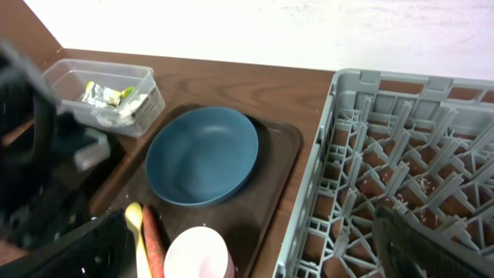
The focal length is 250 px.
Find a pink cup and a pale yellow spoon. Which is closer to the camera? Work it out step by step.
Pink cup: at (197, 259), depth ~ 28.8 cm
Pale yellow spoon: at (134, 209), depth ~ 43.1 cm
Compare the depths: 28.8 < 43.1
Closer to the camera: pink cup
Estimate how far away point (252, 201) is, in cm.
40.8
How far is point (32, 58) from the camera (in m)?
0.85
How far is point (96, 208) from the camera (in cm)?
45.7
